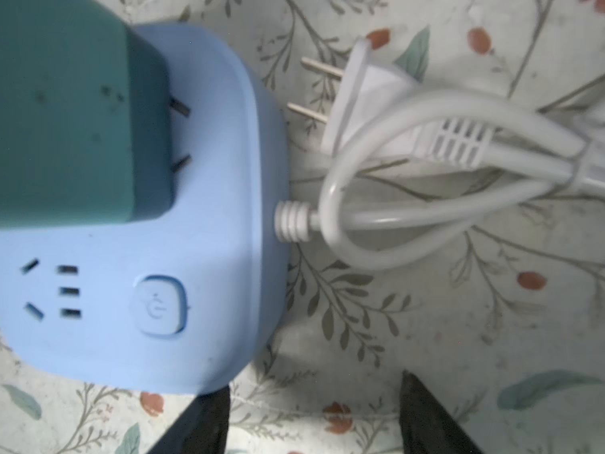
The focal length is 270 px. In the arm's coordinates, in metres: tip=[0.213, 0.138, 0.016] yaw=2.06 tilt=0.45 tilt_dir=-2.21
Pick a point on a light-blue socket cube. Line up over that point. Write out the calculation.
Light-blue socket cube: at (112, 299)
Spot straight below the gripper: (316, 375)
Offset right in the picture ≈ -0.051 m
Offset up in the picture ≈ 0.035 m
Picture right, in the arm's axes = (cos(yaw), sin(yaw)) = (cos(2.06), sin(2.06)) = (-0.470, 0.883)
Picture up, in the arm's axes = (-sin(yaw), cos(yaw)) = (-0.883, -0.470)
Move = offset right · picture right + offset up · picture up = -0.051 · (-0.470, 0.883) + 0.035 · (-0.883, -0.470) = (-0.007, -0.061) m
New position = tip + move = (0.213, 0.138) + (-0.007, -0.061) = (0.206, 0.077) m
Distance to move = √((-0.007)² + (-0.061)²) = 0.061 m
Lined up already (within 0.02 m)? 0.061 ≥ 0.02, so no
